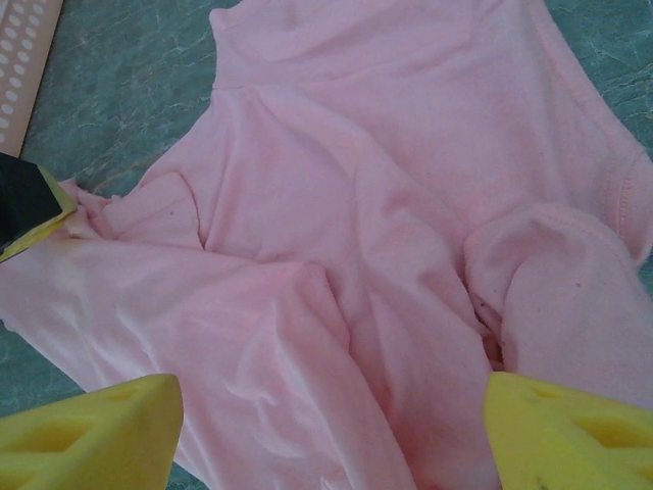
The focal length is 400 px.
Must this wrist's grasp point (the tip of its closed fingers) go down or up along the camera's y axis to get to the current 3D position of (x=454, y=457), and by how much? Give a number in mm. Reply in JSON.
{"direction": "down", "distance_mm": 56}

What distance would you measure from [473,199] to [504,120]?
0.154ft

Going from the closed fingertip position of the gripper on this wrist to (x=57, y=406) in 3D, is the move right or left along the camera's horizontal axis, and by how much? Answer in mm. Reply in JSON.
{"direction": "left", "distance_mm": 52}

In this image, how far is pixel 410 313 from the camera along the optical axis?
187mm

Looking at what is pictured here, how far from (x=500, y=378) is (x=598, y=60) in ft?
0.641

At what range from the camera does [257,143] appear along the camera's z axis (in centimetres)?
27.2

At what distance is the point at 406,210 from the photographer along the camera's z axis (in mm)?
213

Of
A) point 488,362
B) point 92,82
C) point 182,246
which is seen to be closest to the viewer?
point 488,362

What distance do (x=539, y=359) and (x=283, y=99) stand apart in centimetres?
22.0

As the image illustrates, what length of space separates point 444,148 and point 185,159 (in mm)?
186

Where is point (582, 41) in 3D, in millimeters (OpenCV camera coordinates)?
(132, -105, 207)

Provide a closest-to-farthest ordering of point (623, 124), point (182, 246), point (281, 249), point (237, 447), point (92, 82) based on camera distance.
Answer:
point (623, 124), point (237, 447), point (281, 249), point (182, 246), point (92, 82)

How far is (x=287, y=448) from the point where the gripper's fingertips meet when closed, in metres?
0.130

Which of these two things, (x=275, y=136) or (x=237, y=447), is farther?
(x=275, y=136)

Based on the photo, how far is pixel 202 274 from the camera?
24.0cm

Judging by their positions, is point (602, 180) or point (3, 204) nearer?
point (602, 180)

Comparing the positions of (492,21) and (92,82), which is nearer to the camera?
(492,21)

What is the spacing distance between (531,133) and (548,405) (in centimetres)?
16.9

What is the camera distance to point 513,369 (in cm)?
15.6

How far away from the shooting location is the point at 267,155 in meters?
0.266

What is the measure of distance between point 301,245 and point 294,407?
0.292 feet

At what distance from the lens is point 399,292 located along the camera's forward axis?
0.638 ft

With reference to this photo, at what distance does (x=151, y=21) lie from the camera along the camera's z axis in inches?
14.28

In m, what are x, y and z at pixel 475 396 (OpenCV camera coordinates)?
(0.061, 0.065, 0.166)

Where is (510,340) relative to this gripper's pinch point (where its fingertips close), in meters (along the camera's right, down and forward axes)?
(0.072, 0.005, 0.066)

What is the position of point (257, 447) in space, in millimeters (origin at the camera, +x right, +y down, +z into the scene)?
(-38, 107, 207)

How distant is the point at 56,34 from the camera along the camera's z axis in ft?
1.389
